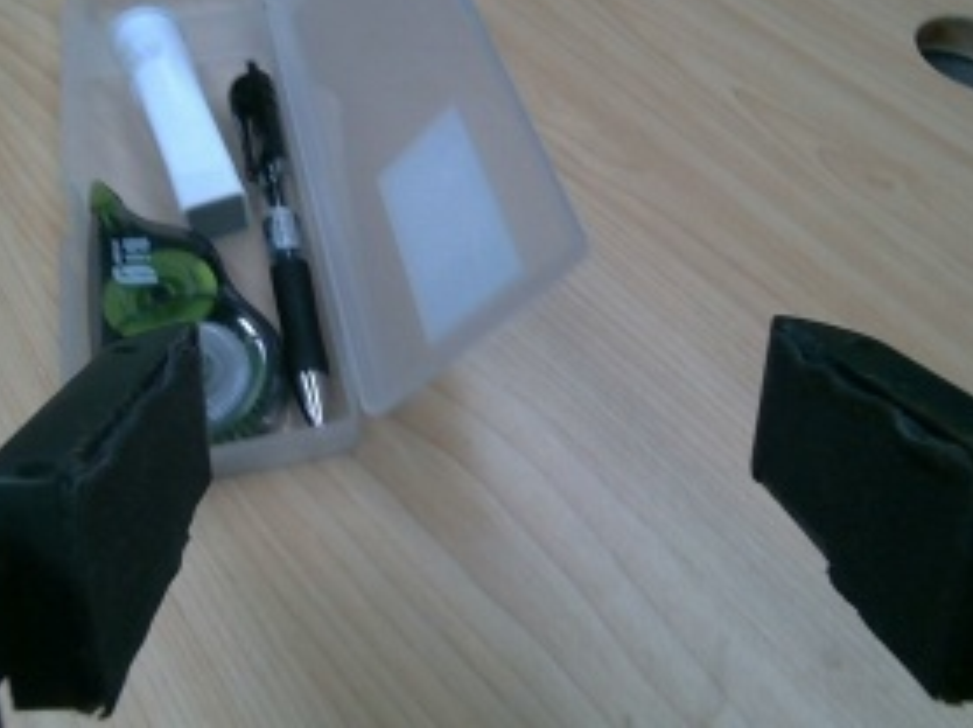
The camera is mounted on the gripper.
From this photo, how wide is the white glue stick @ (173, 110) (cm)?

Close to 2 centimetres.

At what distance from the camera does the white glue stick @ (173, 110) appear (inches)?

Depth: 9 inches.

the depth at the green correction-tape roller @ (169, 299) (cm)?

It's roughly 21 centimetres from the lens.

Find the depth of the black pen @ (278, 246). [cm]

23 centimetres, roughly.

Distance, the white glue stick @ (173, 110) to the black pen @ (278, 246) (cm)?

approx 6 centimetres

